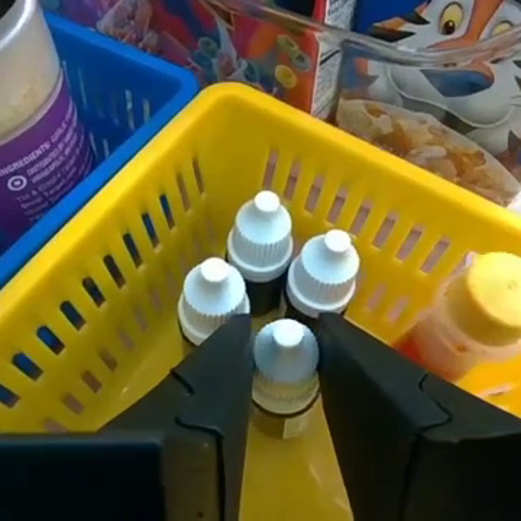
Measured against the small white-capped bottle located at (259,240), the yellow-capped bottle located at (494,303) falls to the right in the image.
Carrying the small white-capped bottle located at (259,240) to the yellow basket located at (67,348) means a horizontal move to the left in the frame.
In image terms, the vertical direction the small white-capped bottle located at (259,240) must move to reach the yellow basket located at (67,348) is down.
